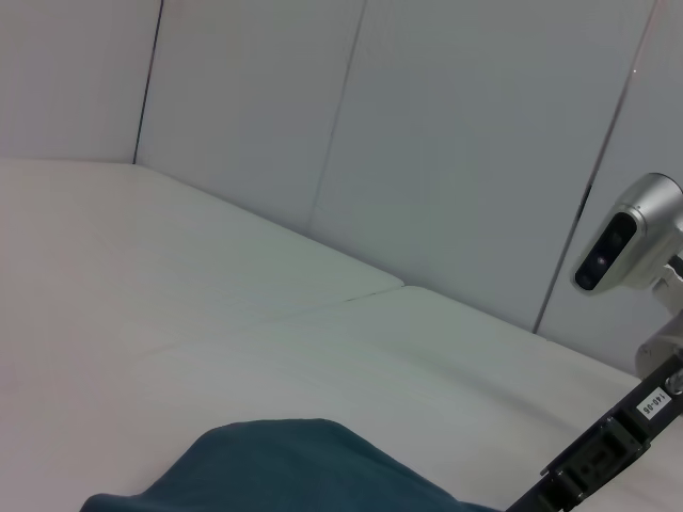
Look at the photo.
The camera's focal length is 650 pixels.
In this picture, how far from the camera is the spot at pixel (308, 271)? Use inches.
34.5 inches, roughly.
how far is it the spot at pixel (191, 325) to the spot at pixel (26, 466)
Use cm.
It comes to 24.7 centimetres.
